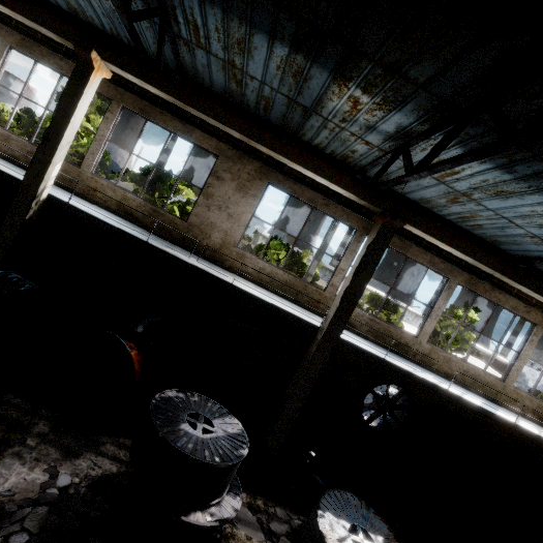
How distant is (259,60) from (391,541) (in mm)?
11473

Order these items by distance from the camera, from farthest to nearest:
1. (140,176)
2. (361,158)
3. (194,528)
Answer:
(140,176)
(361,158)
(194,528)

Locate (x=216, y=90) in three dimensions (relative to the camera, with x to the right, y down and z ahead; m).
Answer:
(-1.92, -6.27, 11.15)

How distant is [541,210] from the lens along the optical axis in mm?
9114

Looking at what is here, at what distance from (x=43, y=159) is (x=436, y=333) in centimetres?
3341

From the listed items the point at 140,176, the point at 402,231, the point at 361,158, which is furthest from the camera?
the point at 140,176

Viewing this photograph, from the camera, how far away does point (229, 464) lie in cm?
577

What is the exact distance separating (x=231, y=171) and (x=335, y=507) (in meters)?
10.1

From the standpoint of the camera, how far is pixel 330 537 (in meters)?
6.57

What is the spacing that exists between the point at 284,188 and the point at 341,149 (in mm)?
2314

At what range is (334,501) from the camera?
24.5 ft

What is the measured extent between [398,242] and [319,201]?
11.2ft

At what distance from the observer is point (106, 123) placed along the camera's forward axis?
36.1 feet

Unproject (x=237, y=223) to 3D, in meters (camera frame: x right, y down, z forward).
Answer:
(-1.27, -1.77, 11.91)

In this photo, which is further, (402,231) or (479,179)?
(402,231)

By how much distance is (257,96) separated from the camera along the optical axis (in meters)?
10.2

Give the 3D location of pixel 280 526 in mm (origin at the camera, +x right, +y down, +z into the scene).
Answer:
(180, 5672, 7548)

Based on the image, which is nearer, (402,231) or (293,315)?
(293,315)

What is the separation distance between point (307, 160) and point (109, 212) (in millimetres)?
7196

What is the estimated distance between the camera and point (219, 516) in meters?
5.81

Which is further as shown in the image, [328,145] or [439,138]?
[328,145]

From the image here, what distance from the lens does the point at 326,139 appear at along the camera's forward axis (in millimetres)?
10901

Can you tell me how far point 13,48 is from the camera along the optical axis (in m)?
10.5
